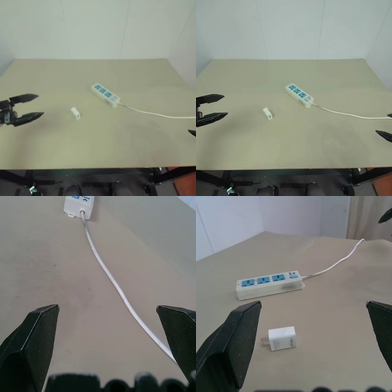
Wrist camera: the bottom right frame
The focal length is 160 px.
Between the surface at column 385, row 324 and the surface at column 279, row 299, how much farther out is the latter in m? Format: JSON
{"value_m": 0.308}

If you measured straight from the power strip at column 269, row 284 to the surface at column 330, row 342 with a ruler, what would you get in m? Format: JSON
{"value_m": 0.203}

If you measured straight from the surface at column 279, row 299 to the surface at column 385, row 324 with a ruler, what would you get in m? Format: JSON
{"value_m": 0.318}

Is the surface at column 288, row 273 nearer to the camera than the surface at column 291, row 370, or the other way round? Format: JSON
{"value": "surface at column 291, row 370"}

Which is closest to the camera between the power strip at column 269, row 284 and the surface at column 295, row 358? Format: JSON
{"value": "surface at column 295, row 358"}

